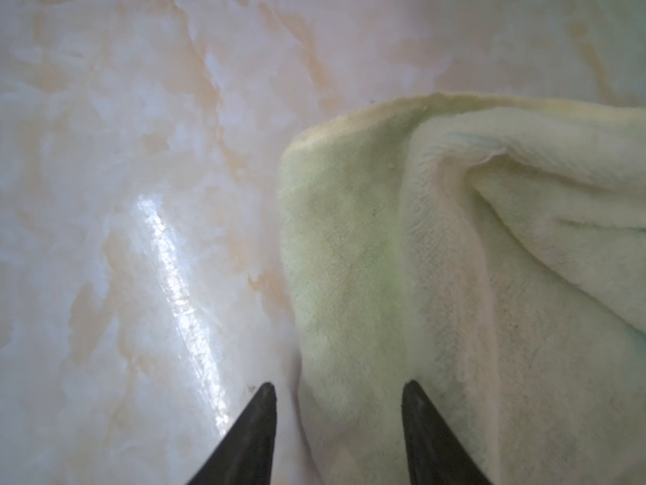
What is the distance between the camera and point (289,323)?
It's about 11.7 centimetres away.
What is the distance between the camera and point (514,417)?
It's about 11.7 centimetres away.
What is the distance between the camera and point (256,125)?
It's about 12.3 centimetres away.
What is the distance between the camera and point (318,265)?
It's about 11.5 centimetres away.
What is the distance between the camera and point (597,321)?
It's about 12.2 centimetres away.
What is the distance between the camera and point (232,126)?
It's about 12.3 centimetres away.
